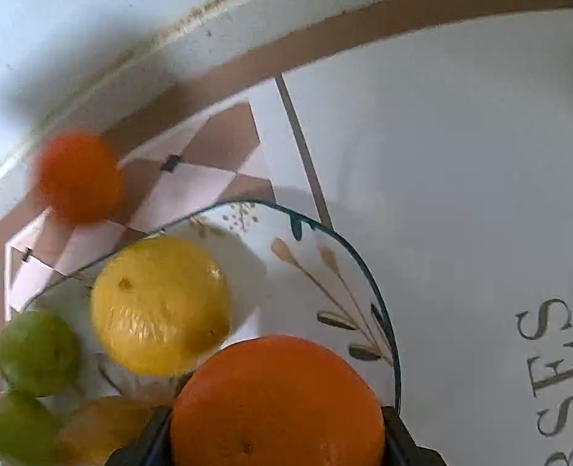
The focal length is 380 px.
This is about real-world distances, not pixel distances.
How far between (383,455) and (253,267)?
0.115 metres

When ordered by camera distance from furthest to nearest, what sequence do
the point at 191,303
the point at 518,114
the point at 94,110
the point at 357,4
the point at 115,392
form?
the point at 94,110, the point at 357,4, the point at 115,392, the point at 518,114, the point at 191,303

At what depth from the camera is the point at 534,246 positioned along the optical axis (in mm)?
151

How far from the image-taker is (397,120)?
193 millimetres

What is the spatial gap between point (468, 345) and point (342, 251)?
70mm

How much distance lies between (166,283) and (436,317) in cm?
11.5

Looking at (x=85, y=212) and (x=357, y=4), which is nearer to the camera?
(x=85, y=212)

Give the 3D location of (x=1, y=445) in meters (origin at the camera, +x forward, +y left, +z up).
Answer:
(0.159, 0.178, -0.120)

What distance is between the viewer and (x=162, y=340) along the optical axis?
0.442 feet

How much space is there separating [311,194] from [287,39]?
12.0 centimetres

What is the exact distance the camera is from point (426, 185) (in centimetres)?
17.8

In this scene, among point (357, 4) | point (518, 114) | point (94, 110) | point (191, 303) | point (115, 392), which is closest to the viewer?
point (191, 303)

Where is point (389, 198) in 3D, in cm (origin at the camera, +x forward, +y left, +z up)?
(18.2, -5.0, 1.8)

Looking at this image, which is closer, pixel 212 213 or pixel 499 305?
pixel 499 305

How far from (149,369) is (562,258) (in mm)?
190

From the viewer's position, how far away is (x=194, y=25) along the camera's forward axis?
0.215 m

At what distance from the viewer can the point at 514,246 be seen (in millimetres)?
154

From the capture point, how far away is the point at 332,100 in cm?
21.1

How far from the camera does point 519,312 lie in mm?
145

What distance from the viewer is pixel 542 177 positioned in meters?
0.158

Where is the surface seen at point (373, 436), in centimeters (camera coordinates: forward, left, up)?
(8.2, -2.2, -4.9)

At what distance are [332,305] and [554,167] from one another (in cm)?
13.4

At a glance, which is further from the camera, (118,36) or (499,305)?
(118,36)
